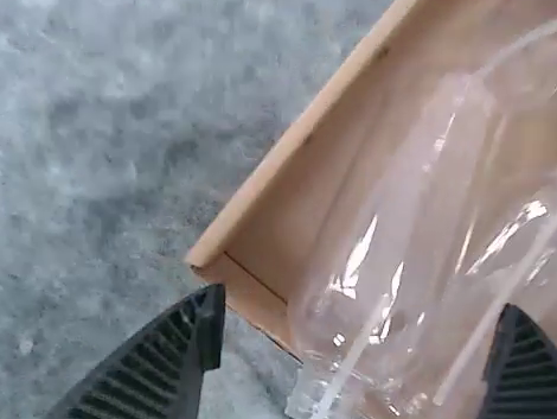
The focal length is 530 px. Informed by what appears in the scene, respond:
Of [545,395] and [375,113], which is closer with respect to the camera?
[545,395]

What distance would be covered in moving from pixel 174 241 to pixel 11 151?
6.9cm

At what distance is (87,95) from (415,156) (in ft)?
0.407

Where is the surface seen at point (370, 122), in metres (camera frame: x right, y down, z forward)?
(0.035, -0.033, 0.203)

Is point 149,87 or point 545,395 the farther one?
point 149,87

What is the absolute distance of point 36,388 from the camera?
20.3cm

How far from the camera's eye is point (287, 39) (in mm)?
202

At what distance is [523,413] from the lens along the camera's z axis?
0.090 metres

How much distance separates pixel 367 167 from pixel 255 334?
0.251 ft

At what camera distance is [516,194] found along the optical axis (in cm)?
19.6

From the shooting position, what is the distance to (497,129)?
198mm

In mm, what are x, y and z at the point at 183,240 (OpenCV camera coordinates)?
(-36, 12, 202)

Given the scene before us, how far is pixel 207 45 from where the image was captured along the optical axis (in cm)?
20.2

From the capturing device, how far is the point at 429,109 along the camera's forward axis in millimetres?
200

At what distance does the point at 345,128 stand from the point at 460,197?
0.049m

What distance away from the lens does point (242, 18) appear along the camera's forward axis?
0.202 m
